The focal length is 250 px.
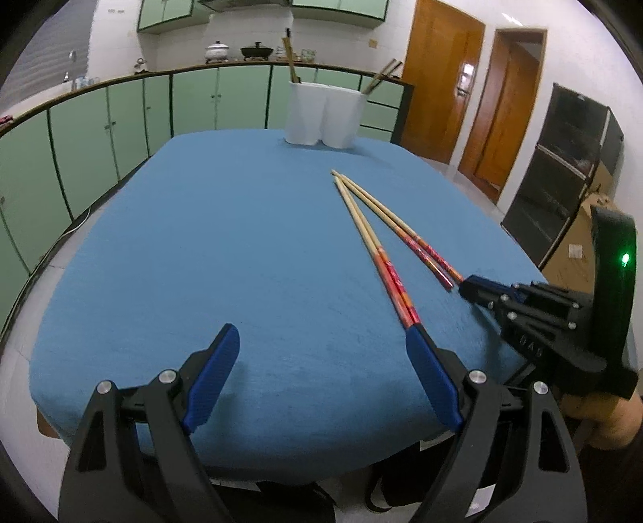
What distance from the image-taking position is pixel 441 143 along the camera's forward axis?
98.31 inches

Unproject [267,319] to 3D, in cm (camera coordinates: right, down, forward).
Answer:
(-3.6, 3.6, 15.4)

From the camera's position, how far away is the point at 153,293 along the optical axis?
0.492ft

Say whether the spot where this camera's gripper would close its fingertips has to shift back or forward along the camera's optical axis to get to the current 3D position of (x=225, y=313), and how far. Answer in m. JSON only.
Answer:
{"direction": "forward", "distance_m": 0.021}

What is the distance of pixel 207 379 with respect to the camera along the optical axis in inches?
2.99

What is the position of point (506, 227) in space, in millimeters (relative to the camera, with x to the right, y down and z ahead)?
(1310, -257, 1392)

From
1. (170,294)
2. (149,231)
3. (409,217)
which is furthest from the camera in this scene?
(409,217)

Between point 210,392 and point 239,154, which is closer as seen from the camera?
point 210,392

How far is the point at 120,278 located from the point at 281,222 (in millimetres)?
158

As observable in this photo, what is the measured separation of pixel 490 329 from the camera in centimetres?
17.2

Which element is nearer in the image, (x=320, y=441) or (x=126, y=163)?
(x=320, y=441)

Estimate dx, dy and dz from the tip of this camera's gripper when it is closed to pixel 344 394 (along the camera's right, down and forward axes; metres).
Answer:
(0.012, 0.038, -0.007)

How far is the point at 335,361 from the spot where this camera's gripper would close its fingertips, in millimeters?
26

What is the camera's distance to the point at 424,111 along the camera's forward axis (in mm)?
2232

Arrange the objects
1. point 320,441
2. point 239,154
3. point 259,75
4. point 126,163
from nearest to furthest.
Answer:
point 320,441
point 239,154
point 126,163
point 259,75

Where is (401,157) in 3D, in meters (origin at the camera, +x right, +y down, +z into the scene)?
(0.174, -0.236, 0.495)

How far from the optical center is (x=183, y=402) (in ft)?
0.202

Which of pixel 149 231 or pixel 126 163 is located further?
pixel 126 163

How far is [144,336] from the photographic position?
12.4 centimetres

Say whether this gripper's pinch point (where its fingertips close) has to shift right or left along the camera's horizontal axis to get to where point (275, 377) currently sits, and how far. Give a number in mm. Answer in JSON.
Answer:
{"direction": "left", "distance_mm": 26}

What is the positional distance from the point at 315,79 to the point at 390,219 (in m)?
1.991

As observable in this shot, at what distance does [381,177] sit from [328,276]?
9.75 inches

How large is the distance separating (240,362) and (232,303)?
1.71 inches

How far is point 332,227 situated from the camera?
24.1 cm

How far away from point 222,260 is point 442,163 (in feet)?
10.502

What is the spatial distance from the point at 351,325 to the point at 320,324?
21 millimetres

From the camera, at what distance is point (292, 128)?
0.421m
